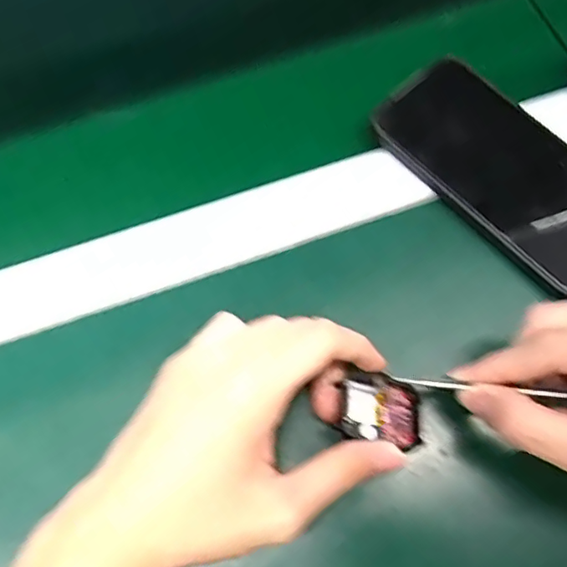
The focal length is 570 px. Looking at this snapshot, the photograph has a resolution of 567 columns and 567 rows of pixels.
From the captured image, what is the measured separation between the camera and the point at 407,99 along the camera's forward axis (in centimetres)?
36.1

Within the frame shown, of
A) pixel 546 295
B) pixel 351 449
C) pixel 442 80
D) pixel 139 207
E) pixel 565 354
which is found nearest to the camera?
pixel 565 354

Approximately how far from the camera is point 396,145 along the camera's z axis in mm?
345

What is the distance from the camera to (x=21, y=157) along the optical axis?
836 millimetres

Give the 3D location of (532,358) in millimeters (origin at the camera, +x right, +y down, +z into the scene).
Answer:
(110, 33, 250)

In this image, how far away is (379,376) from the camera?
11.71 inches

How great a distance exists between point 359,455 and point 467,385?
62 mm

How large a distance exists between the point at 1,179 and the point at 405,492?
77.1 cm

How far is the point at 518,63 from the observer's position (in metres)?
0.467

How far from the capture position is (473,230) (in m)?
0.333

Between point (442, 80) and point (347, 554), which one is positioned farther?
point (442, 80)

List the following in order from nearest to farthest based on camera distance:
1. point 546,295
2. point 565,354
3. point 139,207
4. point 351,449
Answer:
point 565,354, point 351,449, point 546,295, point 139,207

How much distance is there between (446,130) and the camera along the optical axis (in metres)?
0.375

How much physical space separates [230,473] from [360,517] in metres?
0.088

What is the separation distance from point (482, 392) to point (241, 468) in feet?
0.383

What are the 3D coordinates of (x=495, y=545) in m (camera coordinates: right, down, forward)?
(0.105, 0.130, 0.282)

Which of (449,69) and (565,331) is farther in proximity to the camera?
(449,69)

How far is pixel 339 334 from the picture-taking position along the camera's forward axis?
0.274 meters

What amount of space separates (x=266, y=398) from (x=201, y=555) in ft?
0.226

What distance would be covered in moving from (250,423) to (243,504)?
33mm

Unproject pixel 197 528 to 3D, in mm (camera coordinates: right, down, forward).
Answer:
(-35, 101, 234)

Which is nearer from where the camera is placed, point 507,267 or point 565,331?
point 565,331

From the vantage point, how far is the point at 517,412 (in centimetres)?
25.1
